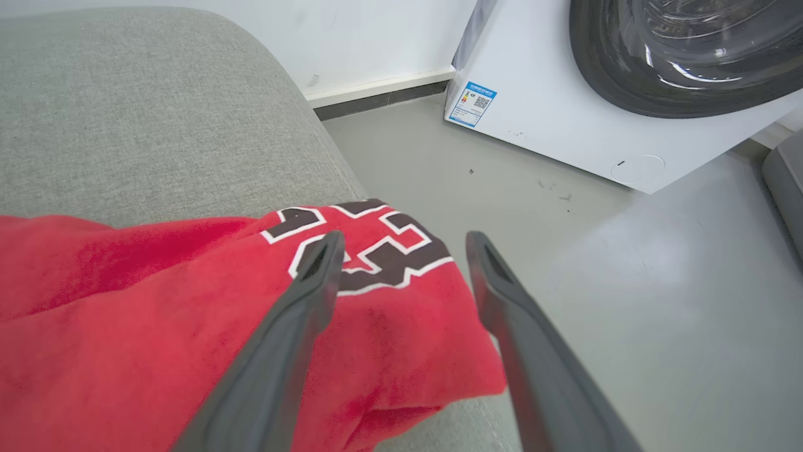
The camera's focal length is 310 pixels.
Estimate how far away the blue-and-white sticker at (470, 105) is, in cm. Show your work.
Real size ≈ 12.3 cm
Edges: (460, 124), (482, 86)
Size in the image = √((482 - 460)² + (124 - 86)²) = 44 px
Depth = focal length × real size / size in the image = 310 × 12.3 / 44 = 86.7 cm
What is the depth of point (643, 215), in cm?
98.5
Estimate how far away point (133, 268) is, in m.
0.125
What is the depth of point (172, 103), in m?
0.198
